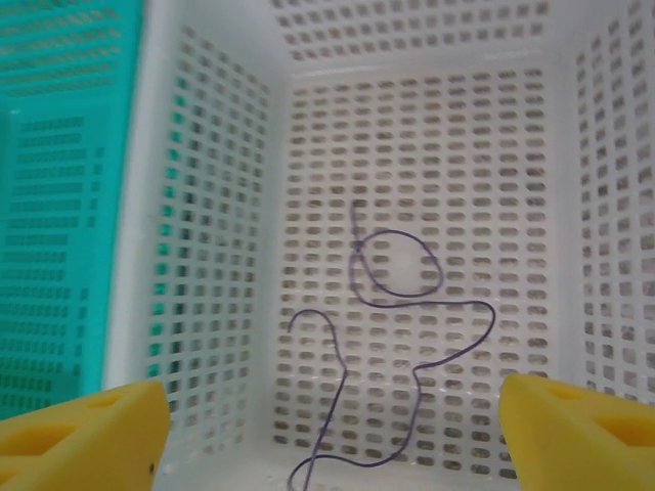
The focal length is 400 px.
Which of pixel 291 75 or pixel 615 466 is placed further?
pixel 291 75

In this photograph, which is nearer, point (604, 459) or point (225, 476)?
point (604, 459)

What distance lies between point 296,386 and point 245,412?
3.8 centimetres

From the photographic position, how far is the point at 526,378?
8.5 centimetres

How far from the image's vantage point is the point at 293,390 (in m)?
0.270

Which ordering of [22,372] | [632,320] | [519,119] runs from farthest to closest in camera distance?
[22,372]
[519,119]
[632,320]

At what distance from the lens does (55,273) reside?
0.337 m

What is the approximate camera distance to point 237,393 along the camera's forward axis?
0.850 feet

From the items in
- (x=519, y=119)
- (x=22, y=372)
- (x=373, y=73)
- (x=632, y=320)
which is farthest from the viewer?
(x=22, y=372)

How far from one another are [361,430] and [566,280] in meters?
0.155

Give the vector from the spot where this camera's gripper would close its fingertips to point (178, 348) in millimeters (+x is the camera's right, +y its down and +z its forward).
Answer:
(-84, 21, 127)

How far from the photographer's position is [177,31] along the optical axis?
22.0 cm

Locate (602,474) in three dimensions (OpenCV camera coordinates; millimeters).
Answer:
(42, 35, 61)

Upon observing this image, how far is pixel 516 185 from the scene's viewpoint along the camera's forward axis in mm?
251

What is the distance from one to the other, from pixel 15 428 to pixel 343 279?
0.210 m

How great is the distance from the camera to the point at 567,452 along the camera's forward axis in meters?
0.069

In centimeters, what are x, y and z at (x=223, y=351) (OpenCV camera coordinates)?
(-6.5, 6.5, 24.8)

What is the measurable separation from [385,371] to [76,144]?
324 mm

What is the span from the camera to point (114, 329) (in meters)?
0.195

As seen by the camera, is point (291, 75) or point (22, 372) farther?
point (22, 372)

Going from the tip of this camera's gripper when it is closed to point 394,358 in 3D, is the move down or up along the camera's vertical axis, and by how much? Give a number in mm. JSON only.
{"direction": "down", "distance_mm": 37}

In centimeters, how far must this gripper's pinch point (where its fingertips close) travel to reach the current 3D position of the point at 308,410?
18.9

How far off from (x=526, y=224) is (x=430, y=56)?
0.128 metres

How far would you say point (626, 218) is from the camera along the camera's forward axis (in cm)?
19.6

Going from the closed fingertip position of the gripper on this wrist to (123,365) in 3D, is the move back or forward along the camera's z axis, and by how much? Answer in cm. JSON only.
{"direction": "forward", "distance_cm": 9.8}

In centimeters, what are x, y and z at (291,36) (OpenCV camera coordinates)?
(-2.5, -14.0, 26.4)

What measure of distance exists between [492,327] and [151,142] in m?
0.221
